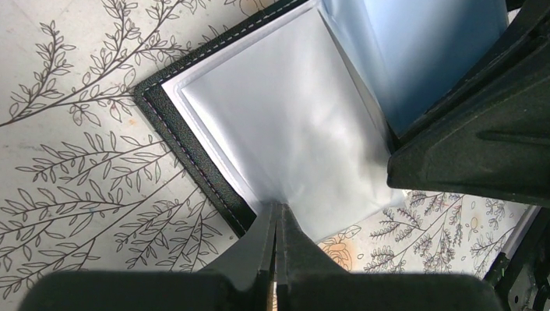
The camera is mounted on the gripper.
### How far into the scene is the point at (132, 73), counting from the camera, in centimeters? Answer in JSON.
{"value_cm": 12.6}

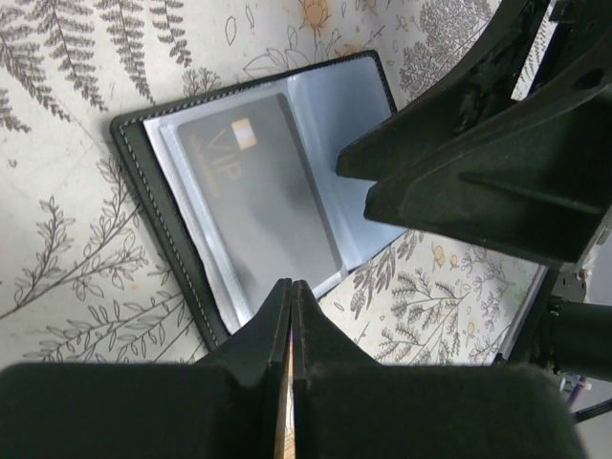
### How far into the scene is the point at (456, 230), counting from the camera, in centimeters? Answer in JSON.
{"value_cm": 15.4}

